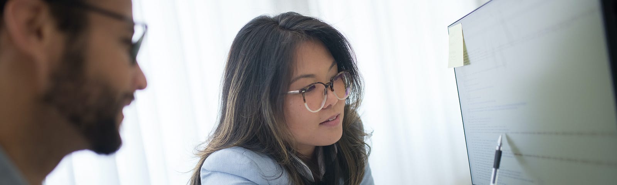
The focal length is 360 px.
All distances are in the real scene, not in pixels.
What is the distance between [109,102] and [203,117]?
895 mm

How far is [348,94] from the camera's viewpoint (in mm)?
996

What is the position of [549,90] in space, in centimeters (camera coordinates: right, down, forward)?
(44, 0, 66)

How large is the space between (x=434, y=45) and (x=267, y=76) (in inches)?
33.5

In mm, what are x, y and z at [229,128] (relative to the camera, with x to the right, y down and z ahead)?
(-208, 94, 948)

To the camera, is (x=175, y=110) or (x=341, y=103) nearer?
(x=341, y=103)

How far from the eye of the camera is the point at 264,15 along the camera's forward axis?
1003 millimetres

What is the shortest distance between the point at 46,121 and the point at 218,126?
64 centimetres

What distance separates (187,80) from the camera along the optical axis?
127 cm

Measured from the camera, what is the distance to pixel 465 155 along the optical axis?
148 centimetres

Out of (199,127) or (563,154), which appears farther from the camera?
(199,127)

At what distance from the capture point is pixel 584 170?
637 millimetres

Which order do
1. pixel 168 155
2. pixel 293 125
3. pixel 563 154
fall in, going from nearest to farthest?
pixel 563 154 < pixel 293 125 < pixel 168 155

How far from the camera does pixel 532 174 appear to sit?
0.74 meters

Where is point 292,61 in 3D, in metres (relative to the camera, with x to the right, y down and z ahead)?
(-0.04, -0.08, 0.87)

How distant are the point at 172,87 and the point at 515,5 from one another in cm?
105

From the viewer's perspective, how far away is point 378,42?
143 centimetres

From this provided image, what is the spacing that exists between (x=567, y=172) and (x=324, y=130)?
52 centimetres

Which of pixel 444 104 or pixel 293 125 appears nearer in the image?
pixel 293 125

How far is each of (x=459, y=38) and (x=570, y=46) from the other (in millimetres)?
291

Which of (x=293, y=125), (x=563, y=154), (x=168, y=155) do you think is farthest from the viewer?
(x=168, y=155)

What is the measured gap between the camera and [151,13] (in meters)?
1.24

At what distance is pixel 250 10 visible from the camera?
1356 mm
